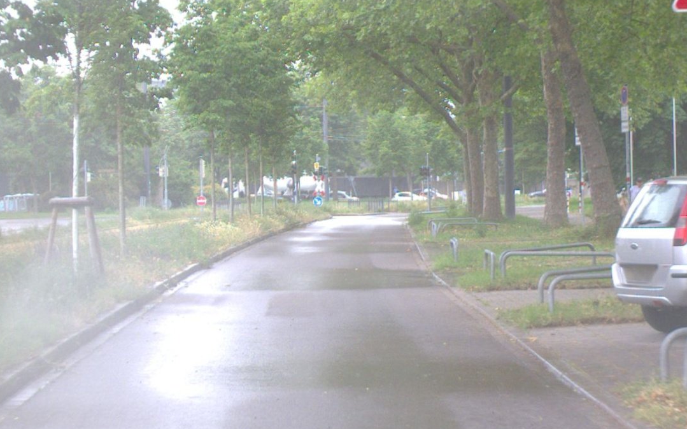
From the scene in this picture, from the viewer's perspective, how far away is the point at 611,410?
15.2 metres

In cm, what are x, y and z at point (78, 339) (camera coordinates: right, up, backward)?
(-238, -112, -1962)

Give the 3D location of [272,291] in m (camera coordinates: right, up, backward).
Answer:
(-1.00, -1.07, -30.52)

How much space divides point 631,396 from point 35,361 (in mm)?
4664

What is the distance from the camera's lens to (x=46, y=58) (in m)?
20.9

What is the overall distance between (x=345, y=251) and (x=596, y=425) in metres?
1.98

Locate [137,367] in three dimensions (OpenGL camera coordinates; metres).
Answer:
(-1.71, -1.26, -18.07)

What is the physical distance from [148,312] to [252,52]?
32746 mm

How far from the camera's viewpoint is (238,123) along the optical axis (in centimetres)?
5807

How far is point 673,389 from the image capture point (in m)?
14.9

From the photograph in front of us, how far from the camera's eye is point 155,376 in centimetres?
1727

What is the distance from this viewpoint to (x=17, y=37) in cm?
2223

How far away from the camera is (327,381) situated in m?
17.0

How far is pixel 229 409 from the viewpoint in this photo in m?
14.9

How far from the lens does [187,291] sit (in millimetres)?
30294

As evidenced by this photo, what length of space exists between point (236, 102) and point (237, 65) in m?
2.07

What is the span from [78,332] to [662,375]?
5.39m

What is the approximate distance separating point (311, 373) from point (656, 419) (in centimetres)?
428
